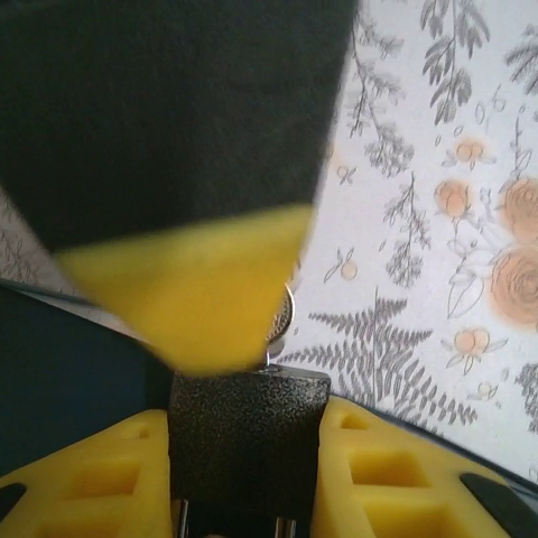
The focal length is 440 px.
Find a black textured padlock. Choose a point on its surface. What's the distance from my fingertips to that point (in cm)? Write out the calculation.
Where the fingertips would meet: pixel (240, 429), depth ≈ 9.4 cm
Black textured padlock: pixel (248, 450), depth ≈ 8.4 cm
Ahead = object depth − fingertip depth = 8.4 − 9.4 = -1.0 cm
Right of the fingertips ≈ 0.1 cm
Down from the fingertips ≈ 0.0 cm
Total distance = √(ahead² + right² + down²) = √((-1.0)² + 0.1² + 0.0²) = 1.0 cm
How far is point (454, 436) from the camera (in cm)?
21.2
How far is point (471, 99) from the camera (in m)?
0.23
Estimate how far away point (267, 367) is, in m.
0.09
